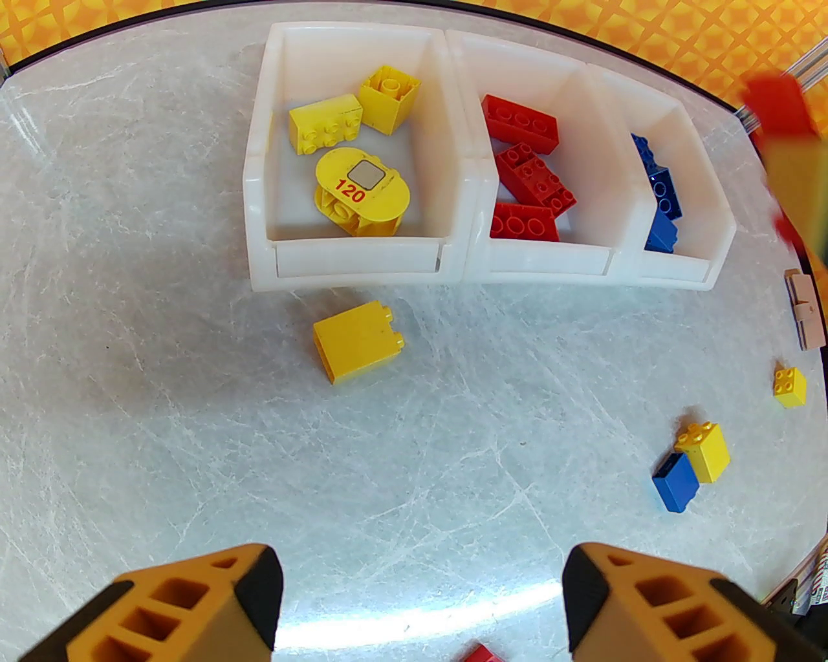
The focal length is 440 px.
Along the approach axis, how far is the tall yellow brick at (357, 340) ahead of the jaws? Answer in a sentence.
To be level with the tall yellow brick at (357, 340), the gripper must still advance 0.146 metres.
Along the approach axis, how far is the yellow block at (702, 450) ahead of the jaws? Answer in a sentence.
To be level with the yellow block at (702, 450), the gripper must still advance 0.132 metres.
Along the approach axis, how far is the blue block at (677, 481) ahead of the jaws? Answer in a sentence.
To be level with the blue block at (677, 481), the gripper must still advance 0.128 metres.
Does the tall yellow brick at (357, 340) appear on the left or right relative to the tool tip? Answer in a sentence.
From the hand's current position, the tall yellow brick at (357, 340) is to the left.
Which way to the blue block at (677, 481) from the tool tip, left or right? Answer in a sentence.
Compared with the jaws, the blue block at (677, 481) is off to the right.
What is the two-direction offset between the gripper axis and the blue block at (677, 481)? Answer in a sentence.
The alignment correction needed for the blue block at (677, 481) in the end effector's frame is 0.216 metres to the right and 0.135 metres down.
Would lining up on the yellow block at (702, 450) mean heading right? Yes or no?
yes
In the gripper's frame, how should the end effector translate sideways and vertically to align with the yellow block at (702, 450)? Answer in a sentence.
Aligning the claw with the yellow block at (702, 450) in gripper coordinates takes 0.234 metres to the right and 0.110 metres down.
